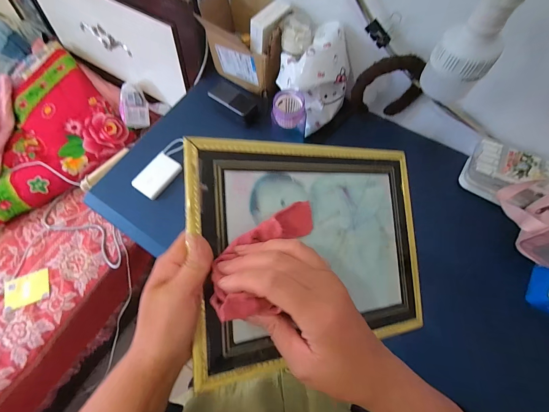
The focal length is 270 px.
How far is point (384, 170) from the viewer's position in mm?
317

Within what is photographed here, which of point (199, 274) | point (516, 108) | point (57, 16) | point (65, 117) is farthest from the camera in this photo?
point (57, 16)

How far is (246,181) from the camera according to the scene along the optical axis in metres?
0.249

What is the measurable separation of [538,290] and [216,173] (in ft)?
2.232

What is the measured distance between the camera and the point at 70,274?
88.7cm

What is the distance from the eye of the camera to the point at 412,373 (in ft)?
0.723

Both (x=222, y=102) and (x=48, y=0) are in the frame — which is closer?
(x=222, y=102)

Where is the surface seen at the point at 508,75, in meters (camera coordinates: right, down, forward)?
(0.444, -0.248, 0.517)

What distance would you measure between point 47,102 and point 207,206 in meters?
1.233

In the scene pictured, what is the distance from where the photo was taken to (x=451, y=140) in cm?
65.3

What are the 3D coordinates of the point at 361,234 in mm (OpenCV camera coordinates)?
(95, 31, 295)

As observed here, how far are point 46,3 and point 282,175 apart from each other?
1.502 metres

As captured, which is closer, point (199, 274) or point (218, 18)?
point (199, 274)

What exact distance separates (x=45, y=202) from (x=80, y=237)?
0.208 metres

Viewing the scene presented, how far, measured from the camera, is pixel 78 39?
47.56 inches

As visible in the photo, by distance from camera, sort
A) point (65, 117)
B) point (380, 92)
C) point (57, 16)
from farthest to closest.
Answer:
1. point (57, 16)
2. point (65, 117)
3. point (380, 92)

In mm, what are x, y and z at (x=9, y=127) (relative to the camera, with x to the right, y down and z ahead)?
(-1056, -315, 1085)

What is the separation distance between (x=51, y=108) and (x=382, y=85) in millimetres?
1184

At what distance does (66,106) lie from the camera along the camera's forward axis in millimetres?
1026

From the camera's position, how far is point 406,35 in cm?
53.7

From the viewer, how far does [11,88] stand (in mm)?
1112

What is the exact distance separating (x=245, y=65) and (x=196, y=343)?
2.251ft

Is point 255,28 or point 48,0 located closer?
point 255,28
